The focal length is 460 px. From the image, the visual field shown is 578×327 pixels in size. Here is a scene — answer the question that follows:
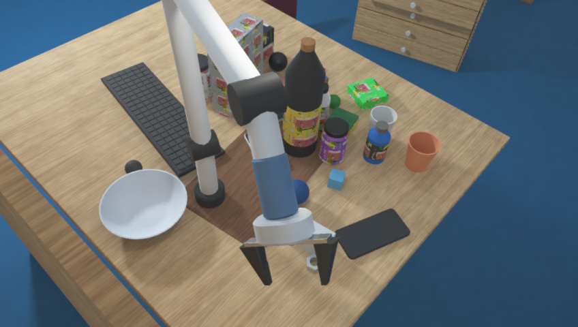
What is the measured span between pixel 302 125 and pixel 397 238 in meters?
0.33

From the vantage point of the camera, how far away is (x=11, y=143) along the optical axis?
1127mm

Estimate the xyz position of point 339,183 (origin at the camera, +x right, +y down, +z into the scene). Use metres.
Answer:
(0.118, 0.047, 1.057)

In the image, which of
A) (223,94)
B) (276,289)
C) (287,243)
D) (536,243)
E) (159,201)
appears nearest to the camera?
(287,243)

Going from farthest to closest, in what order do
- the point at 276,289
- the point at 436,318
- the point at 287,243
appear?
the point at 436,318
the point at 276,289
the point at 287,243

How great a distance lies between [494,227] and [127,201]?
155.6 centimetres

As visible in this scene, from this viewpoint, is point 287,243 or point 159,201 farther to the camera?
point 159,201

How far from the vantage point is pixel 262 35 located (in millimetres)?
1178

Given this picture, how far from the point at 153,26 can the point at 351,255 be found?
1.00 meters

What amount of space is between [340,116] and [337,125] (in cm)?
14.6

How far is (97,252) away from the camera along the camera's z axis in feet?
5.86

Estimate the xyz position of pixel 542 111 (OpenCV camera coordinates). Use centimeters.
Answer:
(136.1, -28.0, 244.0)

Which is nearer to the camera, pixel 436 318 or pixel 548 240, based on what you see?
pixel 436 318

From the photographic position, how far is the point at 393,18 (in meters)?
2.57

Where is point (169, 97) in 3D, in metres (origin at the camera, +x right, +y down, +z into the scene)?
(-0.324, -0.180, 1.233)

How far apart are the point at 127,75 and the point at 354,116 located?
64.7 centimetres

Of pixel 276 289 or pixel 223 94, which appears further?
pixel 223 94

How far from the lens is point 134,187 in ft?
3.38

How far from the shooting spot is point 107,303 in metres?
0.29

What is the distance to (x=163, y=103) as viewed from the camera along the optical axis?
1218 mm

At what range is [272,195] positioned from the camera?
542 millimetres

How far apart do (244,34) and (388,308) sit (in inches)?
44.91

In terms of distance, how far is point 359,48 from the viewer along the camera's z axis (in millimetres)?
2739
